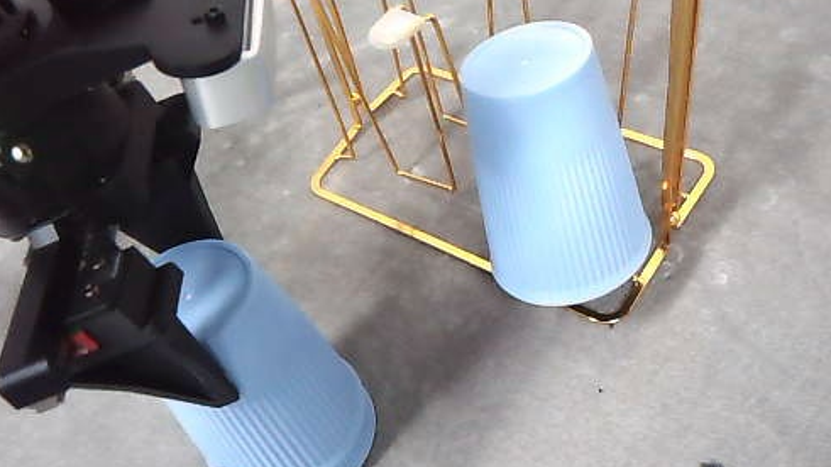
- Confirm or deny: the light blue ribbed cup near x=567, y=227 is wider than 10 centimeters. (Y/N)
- N
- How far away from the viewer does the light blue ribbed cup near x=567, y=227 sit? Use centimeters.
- ~33.2 centimeters
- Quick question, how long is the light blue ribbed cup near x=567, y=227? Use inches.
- ~4.9 inches
